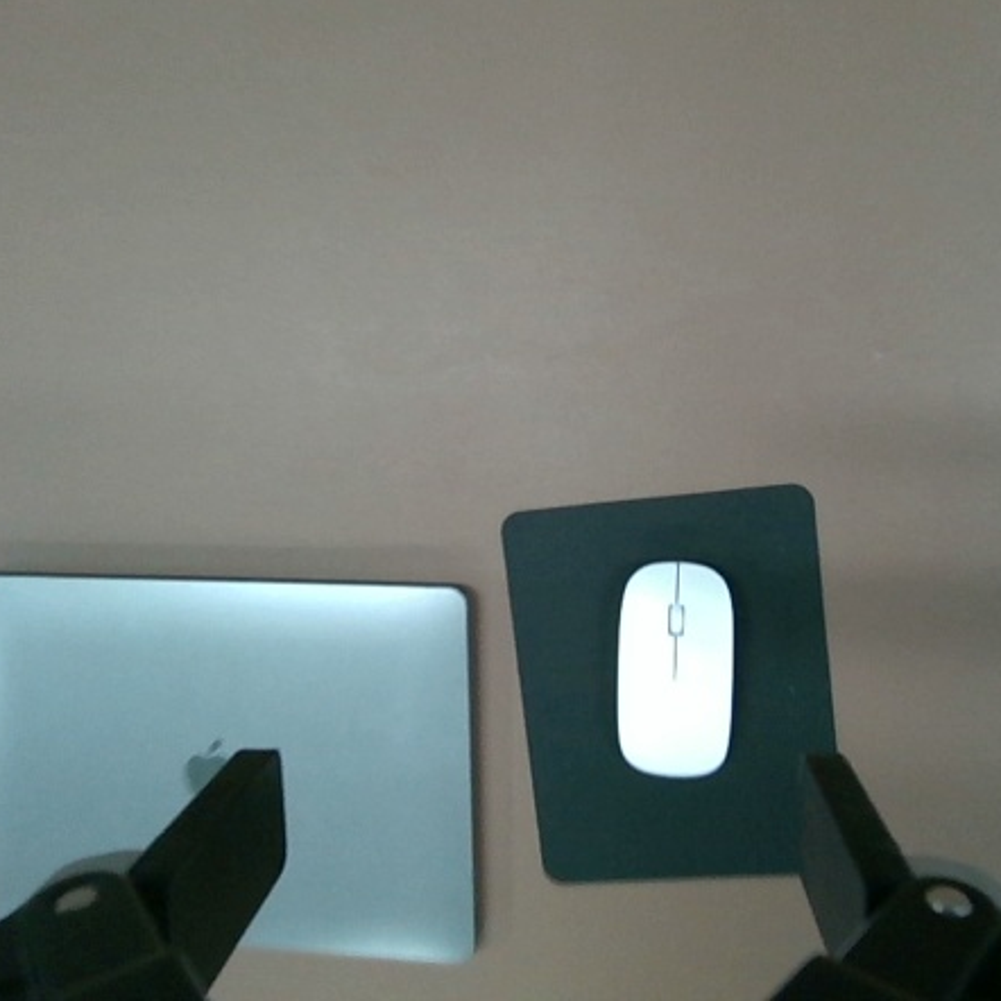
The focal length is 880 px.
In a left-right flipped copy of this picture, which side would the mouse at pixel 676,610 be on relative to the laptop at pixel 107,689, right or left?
left
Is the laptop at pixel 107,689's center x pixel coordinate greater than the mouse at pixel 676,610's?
no
